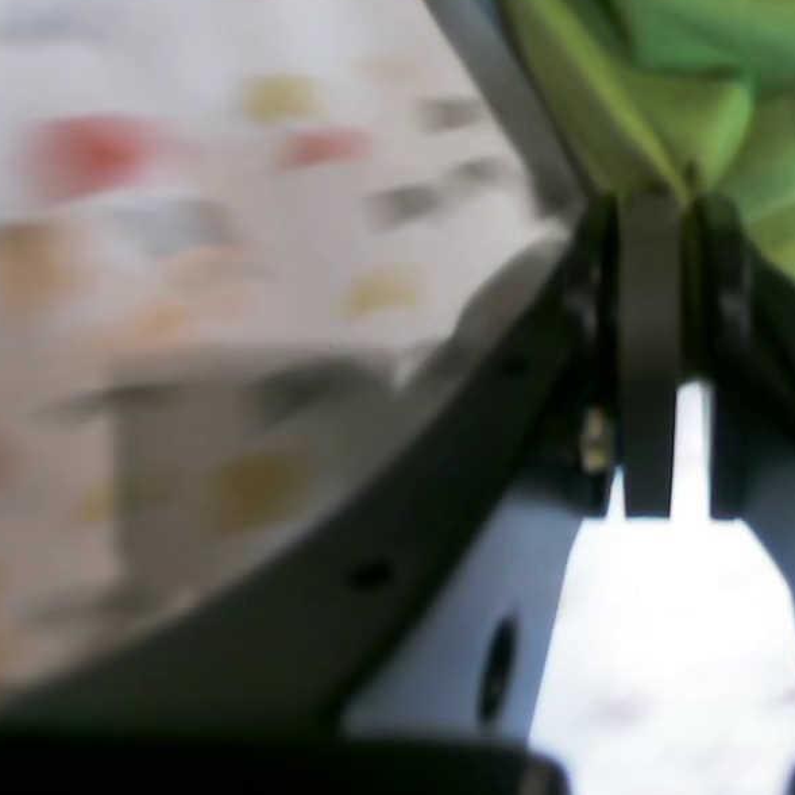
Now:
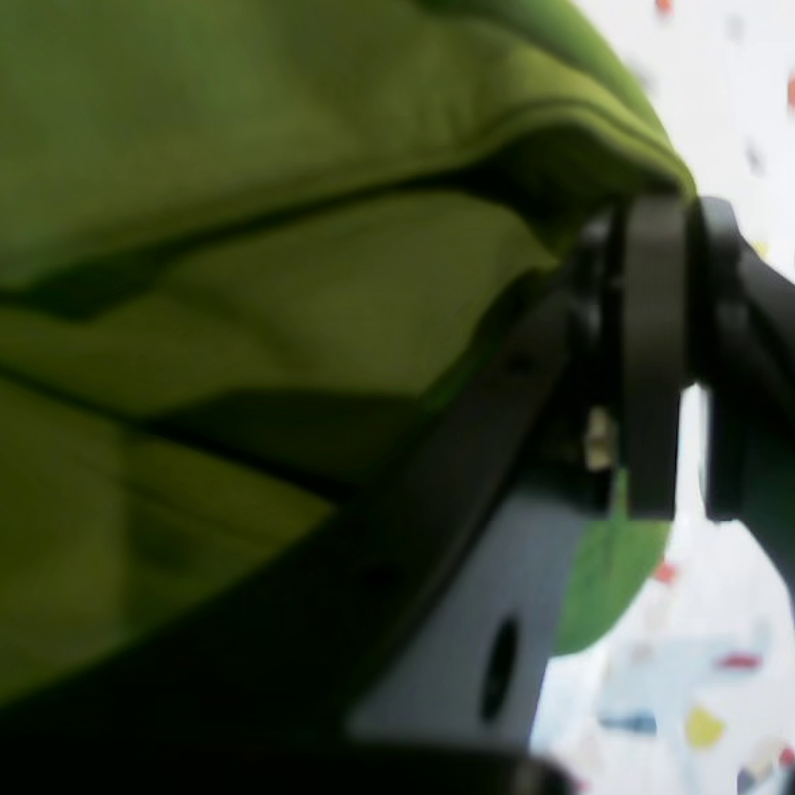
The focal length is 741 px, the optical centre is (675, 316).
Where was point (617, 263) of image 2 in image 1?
on the gripper
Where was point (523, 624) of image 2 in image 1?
on the gripper
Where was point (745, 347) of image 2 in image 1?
on the gripper
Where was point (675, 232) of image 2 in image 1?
on the gripper
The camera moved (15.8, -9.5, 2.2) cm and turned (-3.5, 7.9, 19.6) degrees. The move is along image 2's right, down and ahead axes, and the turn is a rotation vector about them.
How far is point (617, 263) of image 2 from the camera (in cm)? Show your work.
Match in image 1: it moves with the camera, so can't triangulate
Depth by eye ≈ 9.9 cm
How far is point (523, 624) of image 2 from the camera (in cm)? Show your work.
Match in image 1: it moves with the camera, so can't triangulate
Depth by eye ≈ 7.8 cm
